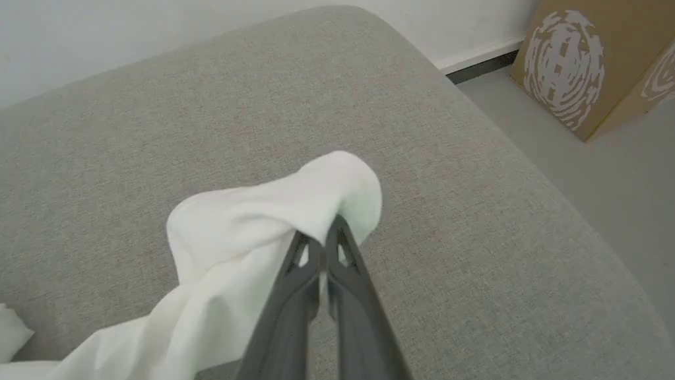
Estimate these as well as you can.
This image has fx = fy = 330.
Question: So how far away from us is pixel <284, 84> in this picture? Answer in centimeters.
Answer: 30.3 centimeters

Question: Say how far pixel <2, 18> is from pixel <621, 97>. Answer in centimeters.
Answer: 94.4 centimeters

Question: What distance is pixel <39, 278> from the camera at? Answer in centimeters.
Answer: 20.1 centimeters

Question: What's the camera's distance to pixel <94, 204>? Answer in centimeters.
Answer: 23.1 centimeters

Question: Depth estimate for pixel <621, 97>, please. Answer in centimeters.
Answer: 57.7 centimeters

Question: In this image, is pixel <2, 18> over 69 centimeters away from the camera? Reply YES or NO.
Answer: NO

